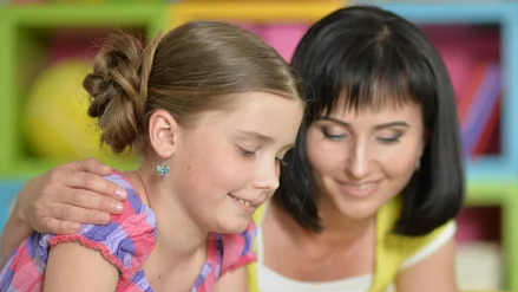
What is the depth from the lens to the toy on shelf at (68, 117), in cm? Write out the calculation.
Edge pixels: (66, 60), (66, 160)
True size parallel to the image plane ~ 19.0 cm
Apparent size = 160 - 60 = 100 px
Focal length ~ 2000 px
Depth = focal length * true size / apparent size = 2000 * 19.0 / 100 = 380.0 cm
